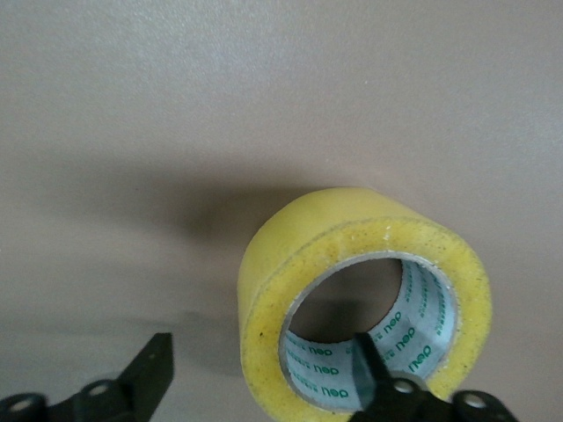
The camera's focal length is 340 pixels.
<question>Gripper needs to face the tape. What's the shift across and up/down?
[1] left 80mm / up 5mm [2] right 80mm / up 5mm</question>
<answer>2</answer>
